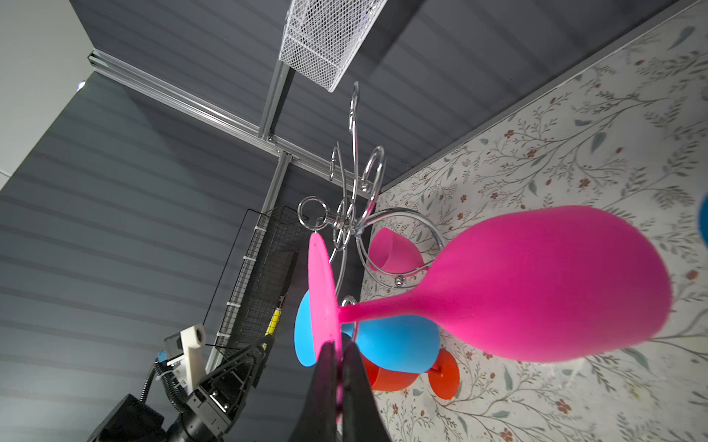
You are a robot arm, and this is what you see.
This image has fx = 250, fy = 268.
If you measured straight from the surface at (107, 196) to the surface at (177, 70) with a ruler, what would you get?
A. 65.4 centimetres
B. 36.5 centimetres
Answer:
B. 36.5 centimetres
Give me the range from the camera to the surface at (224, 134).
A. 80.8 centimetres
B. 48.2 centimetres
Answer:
A. 80.8 centimetres
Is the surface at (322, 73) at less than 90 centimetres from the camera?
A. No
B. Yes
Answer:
B. Yes
